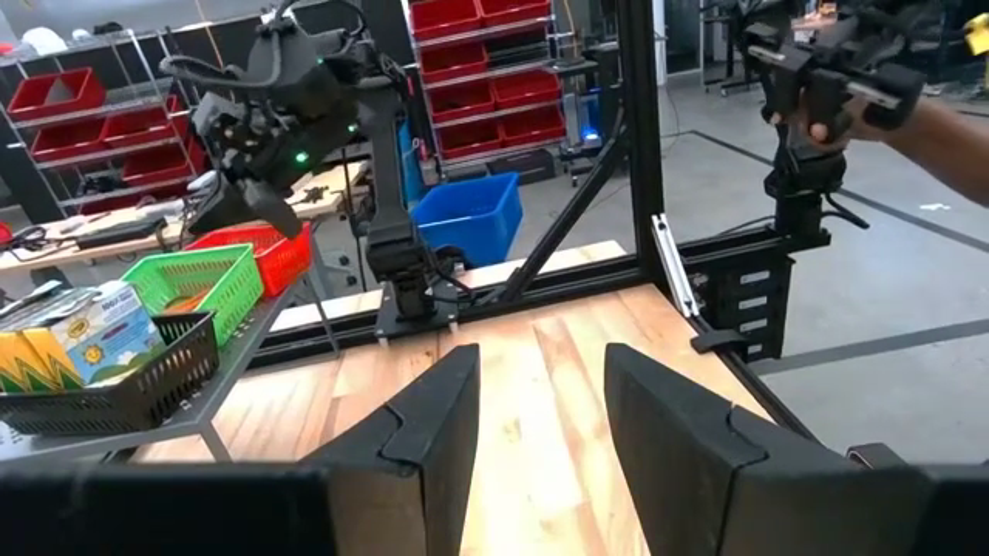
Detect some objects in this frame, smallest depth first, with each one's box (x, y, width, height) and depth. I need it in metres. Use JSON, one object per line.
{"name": "black plastic basket", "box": [0, 312, 219, 124], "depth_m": 0.378}
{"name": "green plastic basket", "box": [121, 244, 142, 102], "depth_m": 0.500}
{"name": "blue plastic bin", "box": [411, 173, 111, 94], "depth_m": 1.847}
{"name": "red storage bin", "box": [8, 68, 97, 52], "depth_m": 3.994}
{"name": "red storage bin", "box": [31, 117, 76, 45], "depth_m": 4.081}
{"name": "red storage bin", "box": [100, 96, 89, 52], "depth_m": 4.129}
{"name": "metal shelving rack", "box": [0, 29, 199, 187], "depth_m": 4.185}
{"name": "red storage bin", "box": [122, 136, 84, 51], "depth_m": 4.204}
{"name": "red storage bin", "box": [420, 43, 68, 40], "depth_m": 4.205}
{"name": "red storage bin", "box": [431, 80, 63, 44], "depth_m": 4.319}
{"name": "red storage bin", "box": [493, 71, 68, 39], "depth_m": 4.332}
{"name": "red storage bin", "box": [439, 122, 63, 37], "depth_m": 4.417}
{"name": "red storage bin", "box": [501, 107, 65, 40], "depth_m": 4.438}

